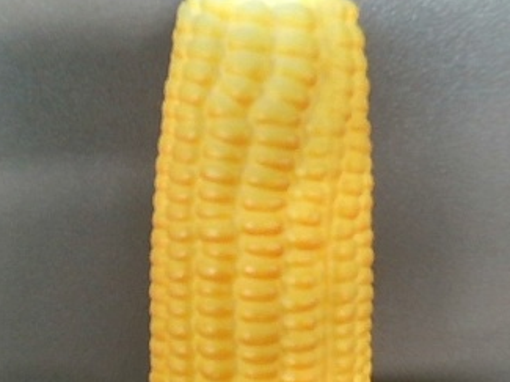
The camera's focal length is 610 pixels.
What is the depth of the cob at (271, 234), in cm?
12.4
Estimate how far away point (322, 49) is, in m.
0.112
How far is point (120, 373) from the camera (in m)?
0.157
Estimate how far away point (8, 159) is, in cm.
14.0
